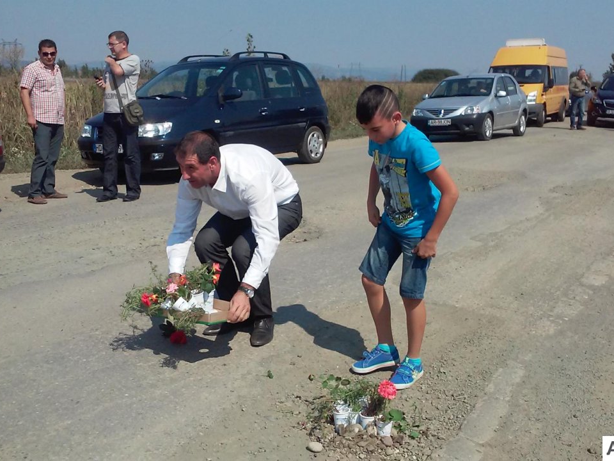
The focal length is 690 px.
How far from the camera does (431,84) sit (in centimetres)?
3690

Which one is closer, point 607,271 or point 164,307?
point 164,307

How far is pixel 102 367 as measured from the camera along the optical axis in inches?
168

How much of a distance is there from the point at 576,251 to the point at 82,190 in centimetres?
680

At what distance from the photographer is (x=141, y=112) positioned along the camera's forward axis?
9.05m

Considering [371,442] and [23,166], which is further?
[23,166]

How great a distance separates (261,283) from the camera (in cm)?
470

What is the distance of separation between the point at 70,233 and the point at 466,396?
198 inches

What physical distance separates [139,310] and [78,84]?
11506mm

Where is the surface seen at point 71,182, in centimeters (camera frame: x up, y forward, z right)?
(75, 1081, -367)

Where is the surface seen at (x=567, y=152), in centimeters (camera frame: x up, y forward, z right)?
(174, 1539, 583)

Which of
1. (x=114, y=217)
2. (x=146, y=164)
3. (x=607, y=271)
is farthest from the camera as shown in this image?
(x=146, y=164)

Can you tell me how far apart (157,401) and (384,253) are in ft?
5.08

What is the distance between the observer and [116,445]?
135 inches

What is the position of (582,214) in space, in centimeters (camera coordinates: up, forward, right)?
(21, 895, 358)

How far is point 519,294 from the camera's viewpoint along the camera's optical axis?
586 cm

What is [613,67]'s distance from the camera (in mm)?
71676

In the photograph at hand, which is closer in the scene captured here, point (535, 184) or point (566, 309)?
point (566, 309)

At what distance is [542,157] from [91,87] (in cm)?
962

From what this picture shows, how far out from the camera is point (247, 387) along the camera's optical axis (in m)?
4.06

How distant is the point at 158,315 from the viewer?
4213 mm

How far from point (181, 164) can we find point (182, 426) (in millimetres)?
1498

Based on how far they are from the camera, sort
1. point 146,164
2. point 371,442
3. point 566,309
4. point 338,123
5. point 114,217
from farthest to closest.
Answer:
point 338,123 > point 146,164 > point 114,217 > point 566,309 > point 371,442
